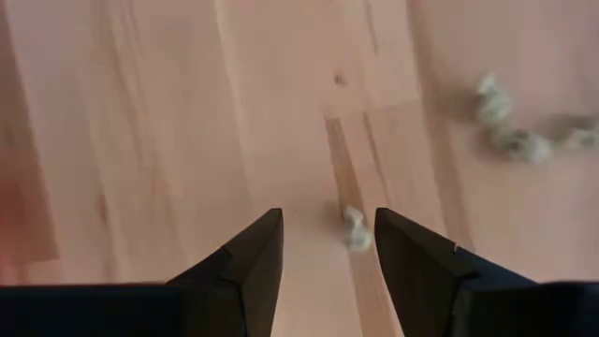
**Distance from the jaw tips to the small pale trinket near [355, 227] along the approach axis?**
1.0 inches.

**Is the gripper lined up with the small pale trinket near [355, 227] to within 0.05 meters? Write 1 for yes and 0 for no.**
1

